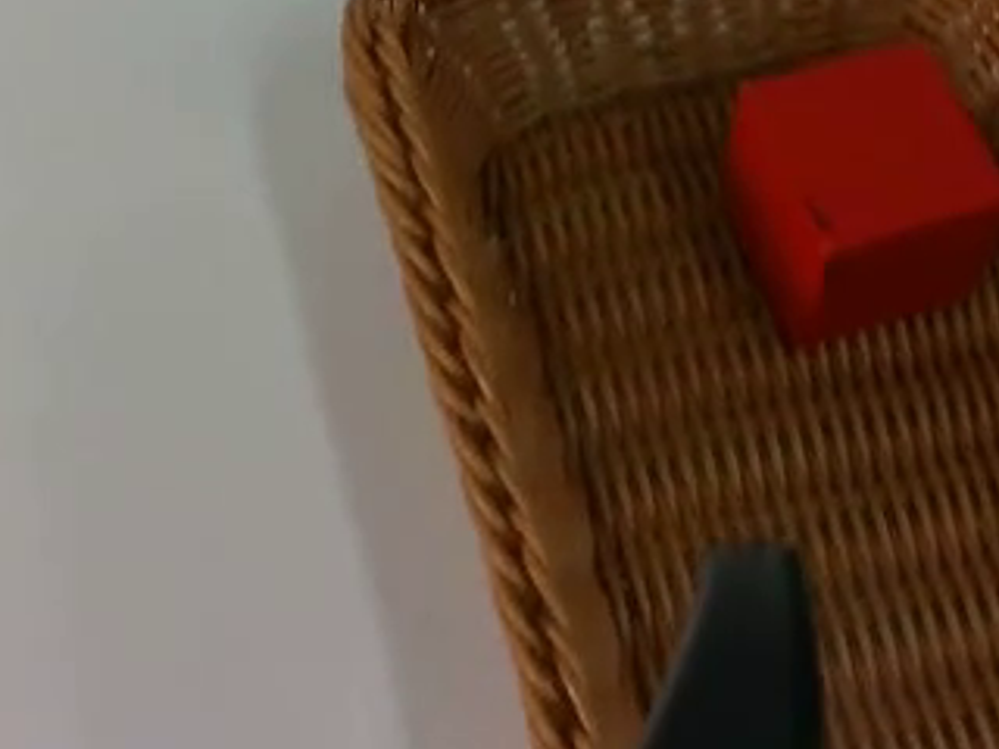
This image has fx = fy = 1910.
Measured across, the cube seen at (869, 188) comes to 6 cm.
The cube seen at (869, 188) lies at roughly 44 cm from the camera.
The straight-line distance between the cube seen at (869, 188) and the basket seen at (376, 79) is 12 cm.
